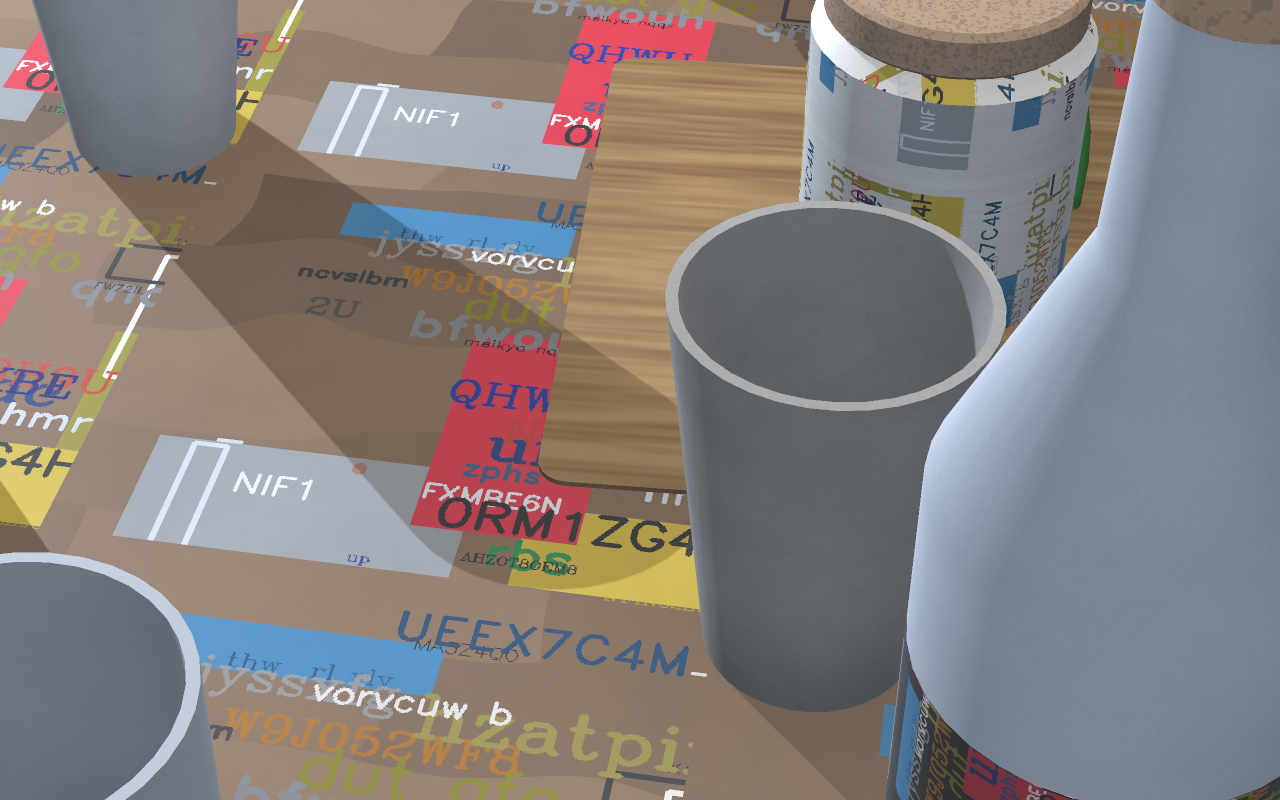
(1) If you measured straight from the cup at pixel x=817, y=469 to the surface at x=50, y=157 with a ruler, what would you get? [mm]
Solution: 357
(2) If you measured straight from the surface at x=683, y=690 to the surface at x=108, y=642 with a ruler, what would you get? [mm]
Solution: 159
(3) If you measured straight from the surface at x=1166, y=89 to the surface at x=1231, y=532 with a ruler, what would you get? [mm]
Solution: 72
(4) If you measured straight from the surface at x=7, y=370 to the surface at x=964, y=783 with a ruler, what would you get? [mm]
Solution: 394
(5) I'm checking: the surface at x=1166, y=89 further than 500mm from the camera? Reply YES or NO.
Solution: NO
(6) how far away is the cup at pixel x=817, y=469 from the camera in this shot
[mm]
Solution: 555
(7) Which is closer: the surface at x=964, y=783, the surface at x=7, y=370?
Solution: surface at x=964, y=783
